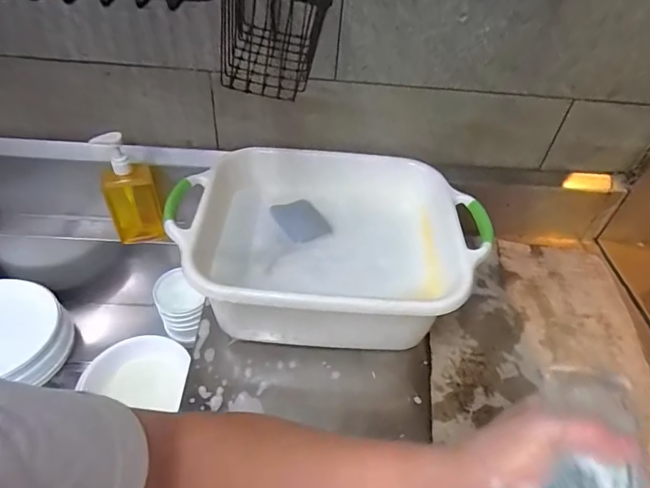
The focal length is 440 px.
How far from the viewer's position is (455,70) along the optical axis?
0.698 metres

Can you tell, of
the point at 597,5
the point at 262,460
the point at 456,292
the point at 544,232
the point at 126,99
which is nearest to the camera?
the point at 262,460

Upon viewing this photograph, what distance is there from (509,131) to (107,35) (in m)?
0.684

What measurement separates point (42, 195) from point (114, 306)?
27.8cm

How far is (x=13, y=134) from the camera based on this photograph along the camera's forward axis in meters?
0.818

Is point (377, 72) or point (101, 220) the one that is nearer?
point (377, 72)

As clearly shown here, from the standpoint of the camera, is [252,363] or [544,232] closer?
[252,363]

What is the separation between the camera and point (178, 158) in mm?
791

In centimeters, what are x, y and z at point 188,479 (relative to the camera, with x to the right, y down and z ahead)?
(-9.7, 16.8, 31.1)

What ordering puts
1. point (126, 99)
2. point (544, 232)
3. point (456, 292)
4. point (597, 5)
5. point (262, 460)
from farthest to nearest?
point (544, 232) → point (126, 99) → point (597, 5) → point (456, 292) → point (262, 460)

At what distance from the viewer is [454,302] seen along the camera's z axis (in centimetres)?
56.5

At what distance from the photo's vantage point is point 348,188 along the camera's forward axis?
2.526 feet

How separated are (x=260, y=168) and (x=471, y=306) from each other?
1.471 ft

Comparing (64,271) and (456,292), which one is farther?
(64,271)

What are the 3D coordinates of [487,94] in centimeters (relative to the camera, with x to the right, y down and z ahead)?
(27.0, -24.8, 72.5)

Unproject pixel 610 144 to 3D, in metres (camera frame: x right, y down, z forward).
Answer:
(0.516, -0.181, 0.788)

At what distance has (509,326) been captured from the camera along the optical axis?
0.738 metres

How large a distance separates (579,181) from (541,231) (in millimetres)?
118

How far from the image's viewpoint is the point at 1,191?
33.32 inches

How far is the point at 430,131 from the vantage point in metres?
0.783

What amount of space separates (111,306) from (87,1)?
2.038ft

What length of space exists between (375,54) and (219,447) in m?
0.585

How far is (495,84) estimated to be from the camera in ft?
2.330
